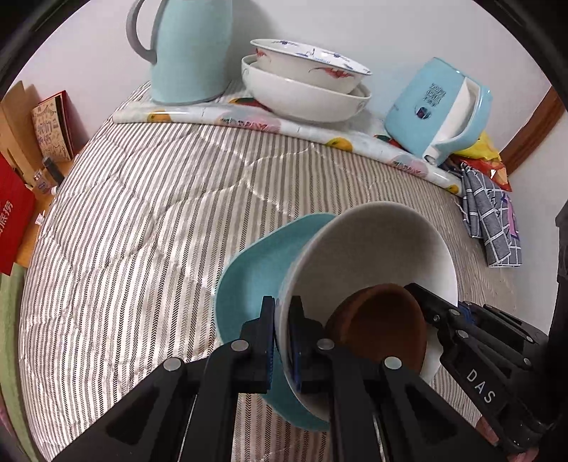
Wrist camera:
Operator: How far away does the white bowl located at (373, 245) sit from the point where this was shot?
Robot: Around 5.1 in.
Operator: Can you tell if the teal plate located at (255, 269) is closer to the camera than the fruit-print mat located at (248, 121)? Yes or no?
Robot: Yes.
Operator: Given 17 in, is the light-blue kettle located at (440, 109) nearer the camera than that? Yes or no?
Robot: Yes.
